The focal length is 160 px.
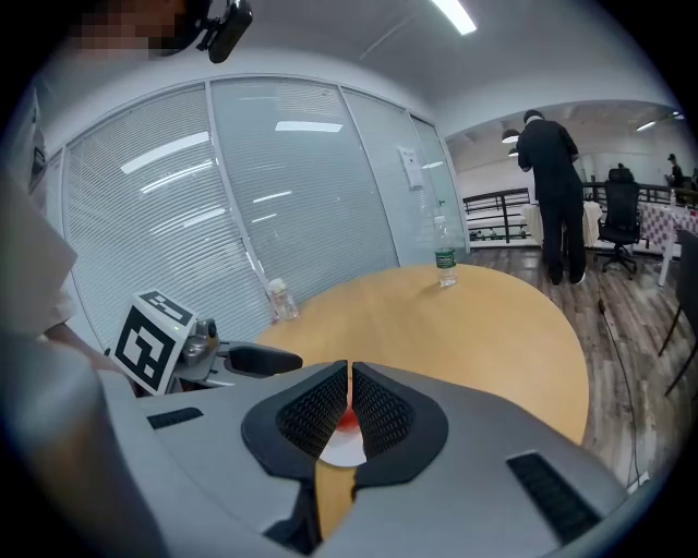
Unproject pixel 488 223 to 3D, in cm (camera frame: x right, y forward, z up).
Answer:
(265.6, 254.9, 108.5)

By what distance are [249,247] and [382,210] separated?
1036mm

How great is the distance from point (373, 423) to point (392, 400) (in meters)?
0.024

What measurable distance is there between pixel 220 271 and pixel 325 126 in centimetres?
120.9

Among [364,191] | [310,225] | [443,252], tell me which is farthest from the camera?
[364,191]

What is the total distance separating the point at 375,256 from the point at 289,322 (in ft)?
2.799

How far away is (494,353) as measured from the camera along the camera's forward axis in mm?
232

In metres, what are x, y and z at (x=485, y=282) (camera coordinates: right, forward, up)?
(0.436, 0.443, -0.009)

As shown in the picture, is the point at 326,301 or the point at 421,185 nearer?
the point at 326,301

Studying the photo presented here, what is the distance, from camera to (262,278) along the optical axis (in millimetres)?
826

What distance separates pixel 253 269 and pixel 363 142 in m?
1.313

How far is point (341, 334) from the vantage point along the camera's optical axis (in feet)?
1.574

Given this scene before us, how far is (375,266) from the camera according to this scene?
1.300m

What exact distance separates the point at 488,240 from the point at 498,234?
33.0 centimetres

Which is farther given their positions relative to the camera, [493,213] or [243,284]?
[493,213]

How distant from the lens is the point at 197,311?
2.117ft

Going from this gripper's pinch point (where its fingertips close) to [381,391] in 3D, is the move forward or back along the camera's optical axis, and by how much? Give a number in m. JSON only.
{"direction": "back", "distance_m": 0.029}

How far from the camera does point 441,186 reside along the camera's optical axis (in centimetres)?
192.2

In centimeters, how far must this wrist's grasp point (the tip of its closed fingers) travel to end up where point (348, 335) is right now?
37.2

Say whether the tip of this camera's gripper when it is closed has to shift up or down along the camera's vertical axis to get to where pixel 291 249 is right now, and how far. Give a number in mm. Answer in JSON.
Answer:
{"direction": "up", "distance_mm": 233}

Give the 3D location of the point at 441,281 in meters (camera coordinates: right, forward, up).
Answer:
(0.313, 0.527, -0.006)

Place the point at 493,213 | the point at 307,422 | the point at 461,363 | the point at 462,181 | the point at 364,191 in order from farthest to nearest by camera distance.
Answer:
the point at 462,181, the point at 493,213, the point at 364,191, the point at 461,363, the point at 307,422

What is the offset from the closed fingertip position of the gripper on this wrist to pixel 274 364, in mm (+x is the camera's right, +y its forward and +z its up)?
(-96, 92, -62)

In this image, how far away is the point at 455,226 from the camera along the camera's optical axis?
2.205 m

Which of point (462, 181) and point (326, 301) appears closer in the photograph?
point (326, 301)

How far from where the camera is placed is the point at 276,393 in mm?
64

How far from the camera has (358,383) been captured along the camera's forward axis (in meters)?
0.095
